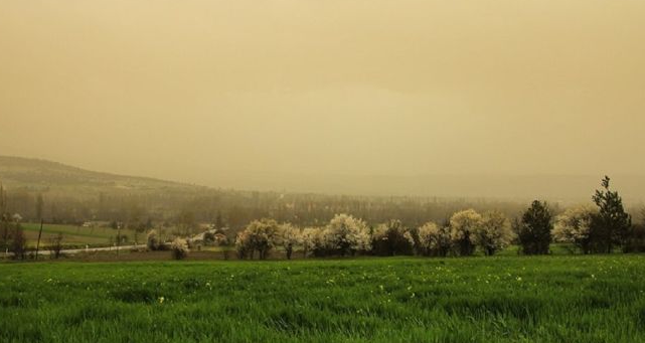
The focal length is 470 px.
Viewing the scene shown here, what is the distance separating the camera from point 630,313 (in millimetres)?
6862

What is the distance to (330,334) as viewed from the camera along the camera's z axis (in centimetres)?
570

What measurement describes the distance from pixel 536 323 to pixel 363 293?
13.0ft

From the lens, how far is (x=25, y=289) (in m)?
13.2

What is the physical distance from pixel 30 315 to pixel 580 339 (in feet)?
26.0

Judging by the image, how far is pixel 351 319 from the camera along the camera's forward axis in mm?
6576

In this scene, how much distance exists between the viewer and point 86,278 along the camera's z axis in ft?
63.7

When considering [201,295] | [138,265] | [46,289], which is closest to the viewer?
[201,295]

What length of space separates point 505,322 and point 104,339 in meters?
5.12

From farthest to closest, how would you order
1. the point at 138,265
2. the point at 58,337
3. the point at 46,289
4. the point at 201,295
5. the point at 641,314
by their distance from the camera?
the point at 138,265 → the point at 46,289 → the point at 201,295 → the point at 641,314 → the point at 58,337

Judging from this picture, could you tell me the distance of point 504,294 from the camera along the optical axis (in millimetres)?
8475

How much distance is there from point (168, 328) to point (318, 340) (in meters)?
2.27

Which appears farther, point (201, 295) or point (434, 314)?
point (201, 295)

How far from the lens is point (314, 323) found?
660 centimetres

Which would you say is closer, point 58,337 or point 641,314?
point 58,337

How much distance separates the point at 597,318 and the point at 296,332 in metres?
4.05

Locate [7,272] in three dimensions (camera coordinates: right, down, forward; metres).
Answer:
(-21.81, 6.98, 32.50)

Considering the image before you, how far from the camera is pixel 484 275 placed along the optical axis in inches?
582

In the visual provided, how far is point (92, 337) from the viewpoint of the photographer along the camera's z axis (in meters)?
5.83

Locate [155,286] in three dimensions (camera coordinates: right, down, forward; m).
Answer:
(-4.51, 3.10, 12.66)

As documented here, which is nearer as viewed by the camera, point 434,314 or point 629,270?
point 434,314

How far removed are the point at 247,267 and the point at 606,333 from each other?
2314 centimetres

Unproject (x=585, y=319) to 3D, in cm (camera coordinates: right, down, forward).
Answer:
(347, 196, 617)
